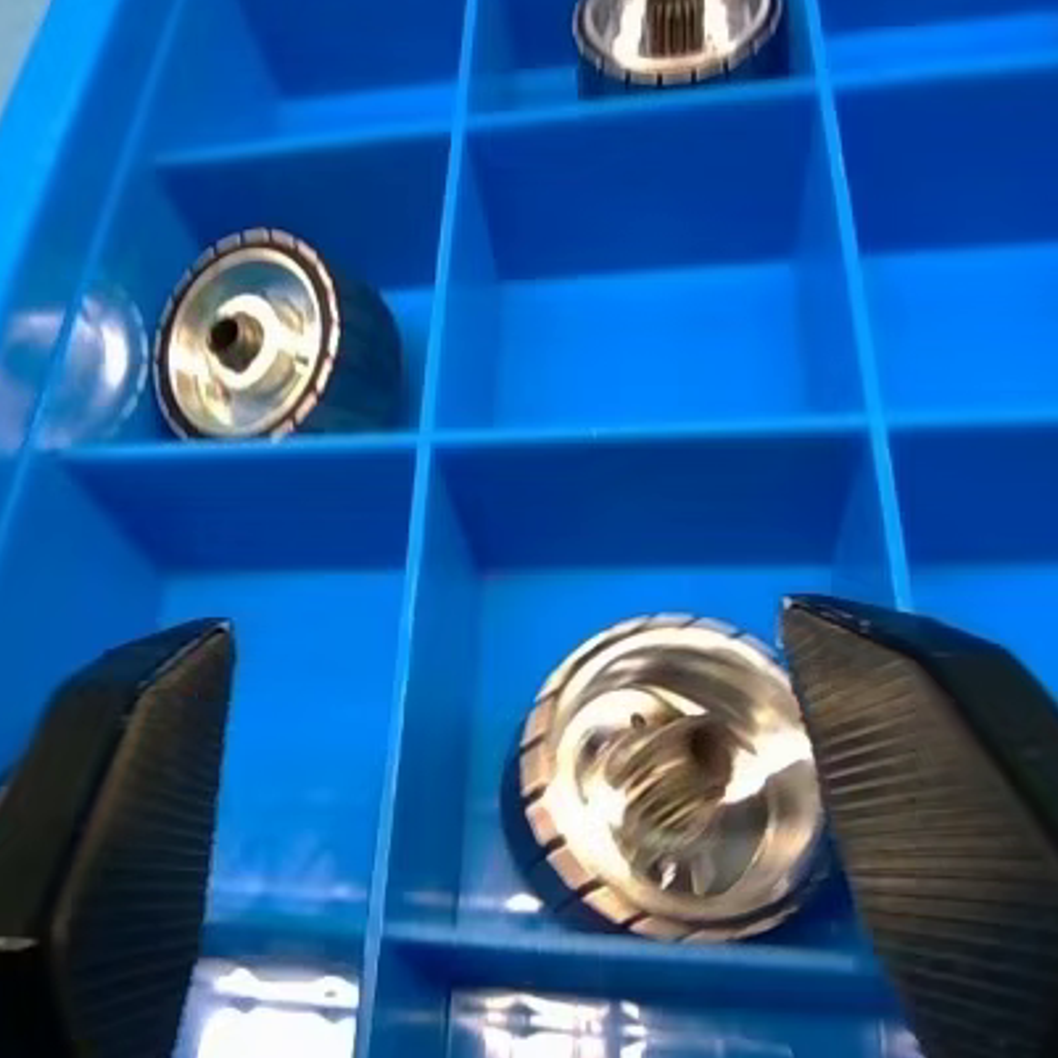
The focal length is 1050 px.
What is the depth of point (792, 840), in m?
0.118
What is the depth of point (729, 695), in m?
0.126
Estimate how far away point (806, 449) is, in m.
0.127
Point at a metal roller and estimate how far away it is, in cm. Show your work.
Pixel: (278, 346)
Endpoints: (159, 333), (397, 333)
Apparent size = 397 - 159 = 238 px
Real size ≈ 3.7 cm
Depth = focal length * real size / apparent size = 1050 * 3.7 / 238 = 16.3 cm
